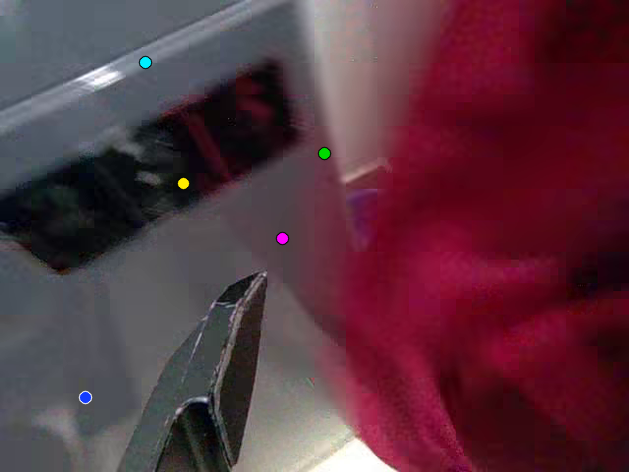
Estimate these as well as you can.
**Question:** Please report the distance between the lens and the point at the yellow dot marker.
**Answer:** ~178 mm.

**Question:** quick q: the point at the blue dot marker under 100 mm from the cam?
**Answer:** No.

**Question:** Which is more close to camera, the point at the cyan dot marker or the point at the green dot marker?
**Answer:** The point at the cyan dot marker.

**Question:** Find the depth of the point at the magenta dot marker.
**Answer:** ~231 mm.

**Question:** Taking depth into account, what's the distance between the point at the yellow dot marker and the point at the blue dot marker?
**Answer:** ~147 mm.

